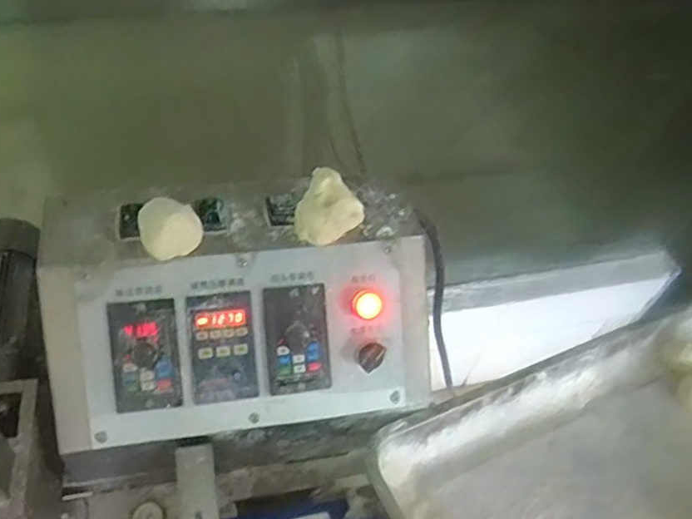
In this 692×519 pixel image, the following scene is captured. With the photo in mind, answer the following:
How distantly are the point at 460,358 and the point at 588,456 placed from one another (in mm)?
878

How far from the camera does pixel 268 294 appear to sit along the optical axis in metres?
0.54

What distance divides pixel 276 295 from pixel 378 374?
0.13 m

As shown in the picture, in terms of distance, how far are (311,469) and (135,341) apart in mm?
251

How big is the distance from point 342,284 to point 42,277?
0.27 meters

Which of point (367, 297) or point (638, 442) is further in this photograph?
point (638, 442)

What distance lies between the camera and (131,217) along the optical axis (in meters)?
0.52

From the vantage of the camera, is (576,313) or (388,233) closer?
(388,233)

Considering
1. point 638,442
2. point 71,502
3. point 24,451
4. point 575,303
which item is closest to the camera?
point 24,451

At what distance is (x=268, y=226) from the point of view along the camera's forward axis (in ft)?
1.83

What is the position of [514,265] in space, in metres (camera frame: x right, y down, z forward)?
(0.390, 0.015, 1.413)

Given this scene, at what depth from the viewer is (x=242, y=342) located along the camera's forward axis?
0.54 meters

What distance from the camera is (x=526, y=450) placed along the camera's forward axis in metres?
0.65

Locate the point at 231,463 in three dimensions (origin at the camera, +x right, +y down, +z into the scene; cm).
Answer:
(-12.4, 22.1, 63.3)

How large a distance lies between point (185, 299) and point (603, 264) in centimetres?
115.4

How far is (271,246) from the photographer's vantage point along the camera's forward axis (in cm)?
54.9

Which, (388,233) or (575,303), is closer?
(388,233)

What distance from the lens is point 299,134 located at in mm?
1328

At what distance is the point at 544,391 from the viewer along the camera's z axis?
670 millimetres

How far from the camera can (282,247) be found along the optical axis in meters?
0.55

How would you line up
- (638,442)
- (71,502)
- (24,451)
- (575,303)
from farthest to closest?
(575,303), (638,442), (71,502), (24,451)

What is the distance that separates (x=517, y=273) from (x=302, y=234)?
97.0 centimetres

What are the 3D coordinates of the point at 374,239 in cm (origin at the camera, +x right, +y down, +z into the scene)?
(2.7, -2.0, 57.5)
